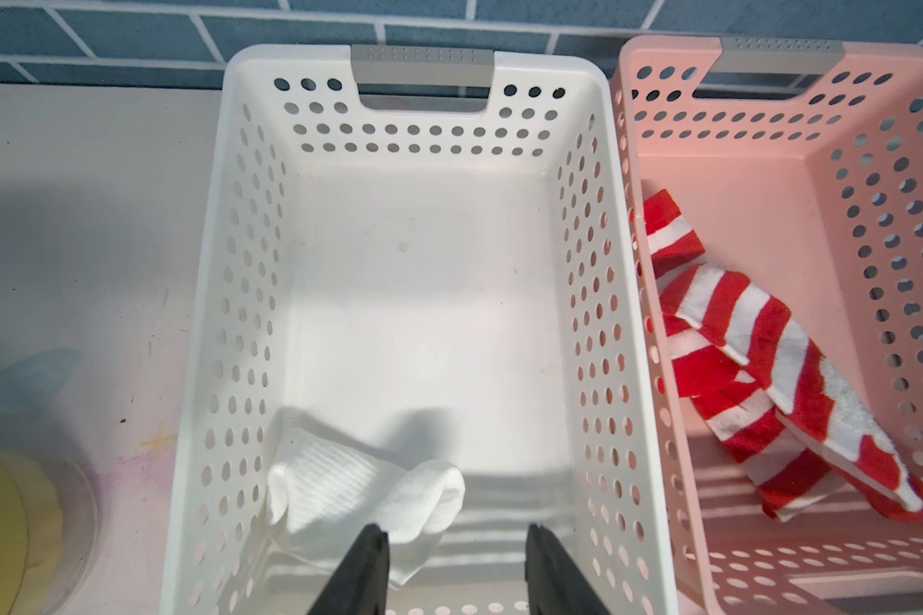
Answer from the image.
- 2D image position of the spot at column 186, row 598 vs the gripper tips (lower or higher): lower
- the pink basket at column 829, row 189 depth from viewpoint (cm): 29.1
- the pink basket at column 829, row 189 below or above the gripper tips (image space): above
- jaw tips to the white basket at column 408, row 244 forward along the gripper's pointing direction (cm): 20.0
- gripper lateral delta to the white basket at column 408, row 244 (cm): left 3.5
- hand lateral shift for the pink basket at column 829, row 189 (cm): right 29.2
